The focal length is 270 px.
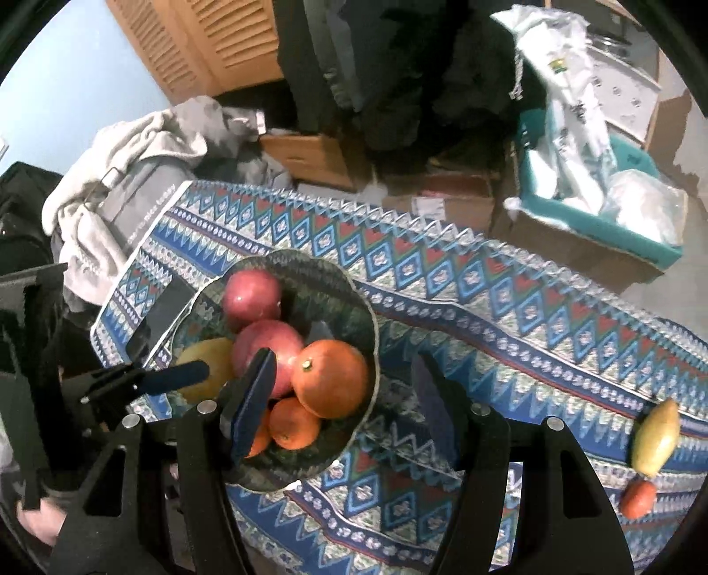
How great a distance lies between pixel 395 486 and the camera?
6.71 inches

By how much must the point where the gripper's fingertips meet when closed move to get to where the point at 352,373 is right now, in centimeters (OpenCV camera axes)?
(0.6, 2.6, 6.2)

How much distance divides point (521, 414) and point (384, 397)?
12.8 centimetres

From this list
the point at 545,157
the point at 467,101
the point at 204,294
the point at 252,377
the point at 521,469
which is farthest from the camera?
the point at 467,101

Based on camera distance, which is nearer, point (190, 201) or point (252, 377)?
point (252, 377)

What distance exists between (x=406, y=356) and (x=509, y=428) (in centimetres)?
16.9

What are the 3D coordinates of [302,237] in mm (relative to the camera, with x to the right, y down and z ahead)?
(-49, -61, 335)

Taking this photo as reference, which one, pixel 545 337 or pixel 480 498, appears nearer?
pixel 480 498

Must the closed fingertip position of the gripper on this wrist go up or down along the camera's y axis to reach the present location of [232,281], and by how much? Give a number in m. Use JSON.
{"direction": "up", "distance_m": 0.041}

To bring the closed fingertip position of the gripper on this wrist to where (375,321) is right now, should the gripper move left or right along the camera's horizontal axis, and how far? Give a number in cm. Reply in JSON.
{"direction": "right", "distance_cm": 2.4}

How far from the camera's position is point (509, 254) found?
23.2 centimetres

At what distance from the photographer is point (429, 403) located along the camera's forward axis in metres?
0.089

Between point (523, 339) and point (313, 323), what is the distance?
0.212 m

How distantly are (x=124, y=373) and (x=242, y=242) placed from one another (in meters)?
0.256

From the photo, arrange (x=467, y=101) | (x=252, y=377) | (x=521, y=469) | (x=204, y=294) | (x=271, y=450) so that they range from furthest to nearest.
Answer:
(x=467, y=101) → (x=204, y=294) → (x=271, y=450) → (x=521, y=469) → (x=252, y=377)

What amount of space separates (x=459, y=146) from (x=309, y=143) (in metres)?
0.440

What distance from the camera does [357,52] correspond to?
1.013 ft

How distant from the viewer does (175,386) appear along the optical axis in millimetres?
164

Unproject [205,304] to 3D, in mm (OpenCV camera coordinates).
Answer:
(-167, 23, 304)

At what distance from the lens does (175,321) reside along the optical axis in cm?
34.2

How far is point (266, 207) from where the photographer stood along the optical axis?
1.226 feet

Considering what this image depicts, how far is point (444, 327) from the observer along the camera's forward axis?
0.716ft

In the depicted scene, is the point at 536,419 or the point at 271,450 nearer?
the point at 536,419

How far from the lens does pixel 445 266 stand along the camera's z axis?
260 mm

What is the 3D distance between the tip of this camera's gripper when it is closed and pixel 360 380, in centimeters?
7.1

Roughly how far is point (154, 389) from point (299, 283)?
0.650ft

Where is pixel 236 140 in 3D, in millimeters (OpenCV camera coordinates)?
(-316, -432, 685)
